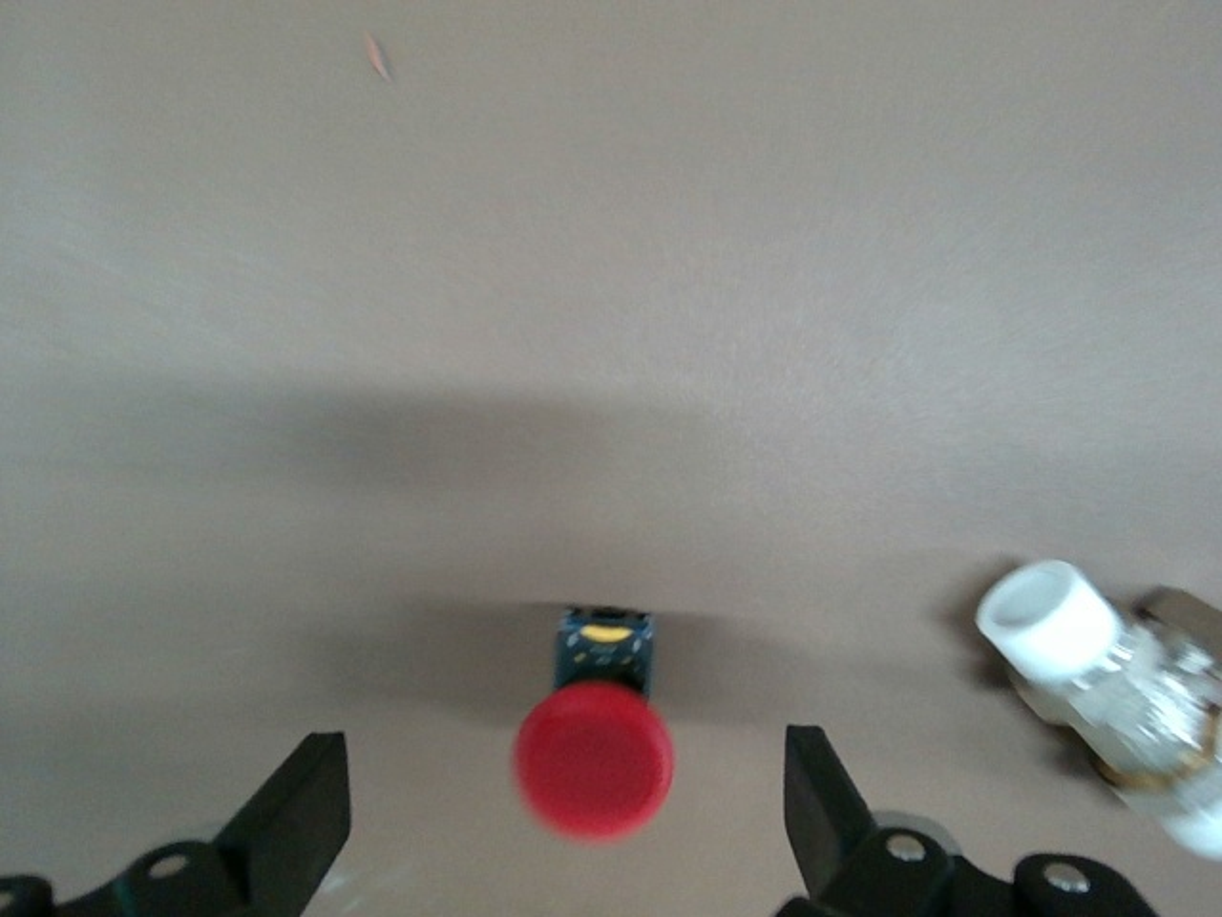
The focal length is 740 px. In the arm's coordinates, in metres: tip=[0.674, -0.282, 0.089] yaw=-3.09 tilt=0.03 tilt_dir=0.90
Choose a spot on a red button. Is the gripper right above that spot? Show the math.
Red button: pixel (594, 759)
Spot straight below the gripper: (574, 721)
Gap right in the picture: about 0.005 m
Gap up in the picture: about -0.009 m
Picture right, in the arm's axes = (cos(yaw), sin(yaw)) = (cos(-3.09), sin(-3.09)) = (-0.999, -0.052)
Picture up, in the arm's axes = (-sin(yaw), cos(yaw)) = (0.052, -0.999)
Move = gap right * picture right + gap up * picture up = 0.005 * (-0.999, -0.052) + (-0.009) * (0.052, -0.999) = (-0.005, 0.009) m
Goal = tip + move = (0.674, -0.282) + (-0.005, 0.009) = (0.669, -0.273) m
Distance to move = sqrt((-0.005)^2 + 0.009^2) = 0.010 m
Lined up (within 0.02 m)? 0.010 < 0.02, so yes
